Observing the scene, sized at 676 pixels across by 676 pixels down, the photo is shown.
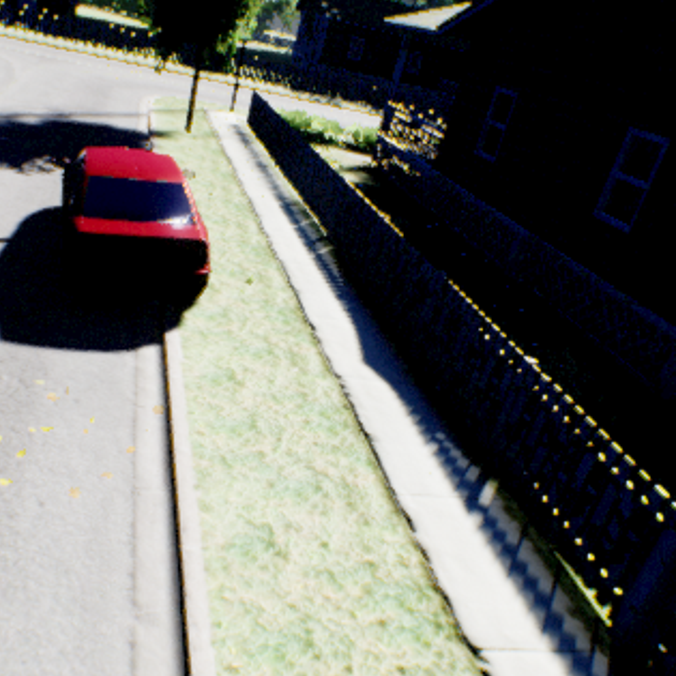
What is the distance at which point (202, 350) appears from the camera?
8.32 metres

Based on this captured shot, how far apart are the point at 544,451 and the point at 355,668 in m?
3.18

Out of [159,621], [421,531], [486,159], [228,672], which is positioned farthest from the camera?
[486,159]

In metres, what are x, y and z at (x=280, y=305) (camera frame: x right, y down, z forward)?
(-0.90, -0.49, 10.22)

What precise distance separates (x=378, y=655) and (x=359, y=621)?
0.30 m

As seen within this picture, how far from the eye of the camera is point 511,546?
6.51m

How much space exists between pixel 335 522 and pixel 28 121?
15.7m

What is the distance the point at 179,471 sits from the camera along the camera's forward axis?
242 inches

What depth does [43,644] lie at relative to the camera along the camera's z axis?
437 centimetres

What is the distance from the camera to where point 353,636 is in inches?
198

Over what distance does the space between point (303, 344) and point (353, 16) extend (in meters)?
49.3

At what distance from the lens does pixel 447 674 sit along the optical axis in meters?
4.96

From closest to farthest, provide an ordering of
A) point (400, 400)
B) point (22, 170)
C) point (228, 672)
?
point (228, 672)
point (400, 400)
point (22, 170)

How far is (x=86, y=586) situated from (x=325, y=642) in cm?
176

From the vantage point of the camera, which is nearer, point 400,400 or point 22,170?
point 400,400

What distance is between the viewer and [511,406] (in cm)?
765

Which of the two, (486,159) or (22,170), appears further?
(486,159)

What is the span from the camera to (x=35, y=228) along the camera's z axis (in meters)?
10.8

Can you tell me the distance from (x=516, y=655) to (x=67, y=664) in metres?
3.24

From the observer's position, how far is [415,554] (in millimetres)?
6021

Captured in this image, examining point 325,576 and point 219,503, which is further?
point 219,503

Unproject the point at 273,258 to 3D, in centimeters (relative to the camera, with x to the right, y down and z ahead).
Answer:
(-118, -141, 1208)

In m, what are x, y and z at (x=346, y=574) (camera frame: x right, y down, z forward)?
(0.05, 1.90, 5.57)
